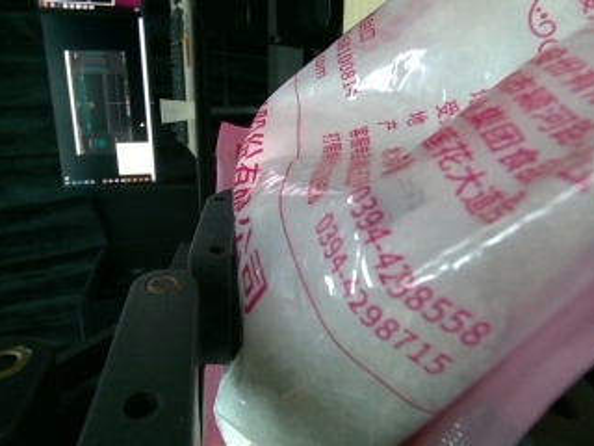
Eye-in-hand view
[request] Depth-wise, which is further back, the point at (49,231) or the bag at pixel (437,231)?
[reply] the point at (49,231)
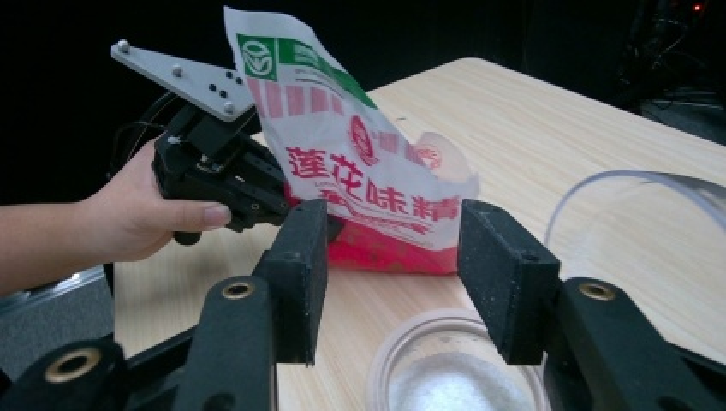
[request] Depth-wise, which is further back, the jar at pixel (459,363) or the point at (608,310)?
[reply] the jar at pixel (459,363)
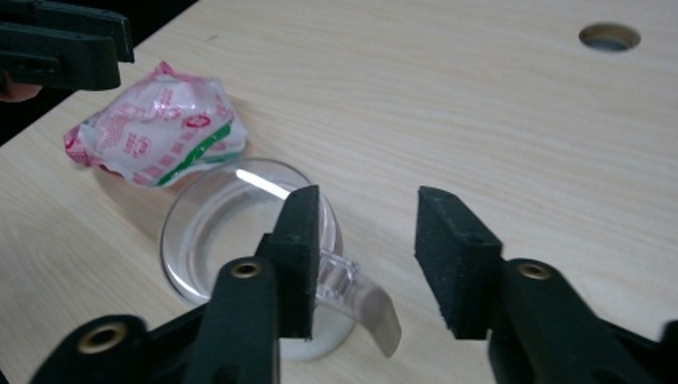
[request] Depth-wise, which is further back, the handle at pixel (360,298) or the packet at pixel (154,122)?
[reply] the packet
